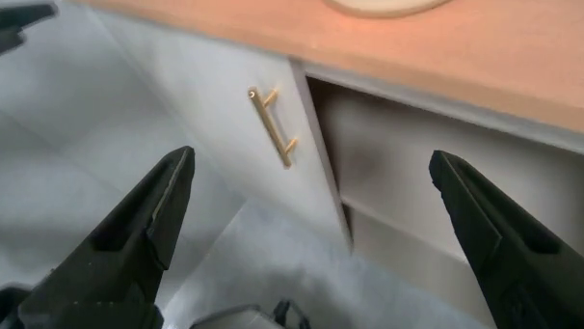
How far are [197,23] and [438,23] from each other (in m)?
0.213

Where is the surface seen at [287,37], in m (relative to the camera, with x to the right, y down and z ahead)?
(-0.003, -0.101, 0.251)

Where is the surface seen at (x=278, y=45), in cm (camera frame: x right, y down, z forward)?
(-1.1, -9.7, 25.8)

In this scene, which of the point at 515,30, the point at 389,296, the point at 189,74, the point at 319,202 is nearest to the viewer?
the point at 515,30

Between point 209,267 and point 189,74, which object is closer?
point 189,74

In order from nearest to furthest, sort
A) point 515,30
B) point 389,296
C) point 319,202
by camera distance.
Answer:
point 515,30 → point 319,202 → point 389,296

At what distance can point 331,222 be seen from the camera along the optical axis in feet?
2.179

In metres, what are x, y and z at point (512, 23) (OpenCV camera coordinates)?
(0.151, -0.097, 0.215)

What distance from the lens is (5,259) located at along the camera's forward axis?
58.6 cm

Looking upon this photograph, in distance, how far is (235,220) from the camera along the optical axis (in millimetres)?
1067

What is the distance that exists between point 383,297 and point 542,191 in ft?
1.582

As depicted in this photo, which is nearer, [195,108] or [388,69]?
[388,69]

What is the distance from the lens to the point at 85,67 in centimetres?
54.0

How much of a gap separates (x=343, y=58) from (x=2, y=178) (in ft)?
2.024

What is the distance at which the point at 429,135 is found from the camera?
60.0 cm

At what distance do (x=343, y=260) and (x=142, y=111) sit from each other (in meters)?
0.654

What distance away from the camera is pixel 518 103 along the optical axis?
18.2 cm

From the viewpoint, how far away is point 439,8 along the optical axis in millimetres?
237

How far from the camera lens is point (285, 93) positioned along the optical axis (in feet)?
1.113

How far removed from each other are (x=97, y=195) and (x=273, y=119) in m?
0.499

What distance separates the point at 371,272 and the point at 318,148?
587mm

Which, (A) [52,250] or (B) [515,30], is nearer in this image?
(B) [515,30]

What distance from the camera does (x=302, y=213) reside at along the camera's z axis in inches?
29.78
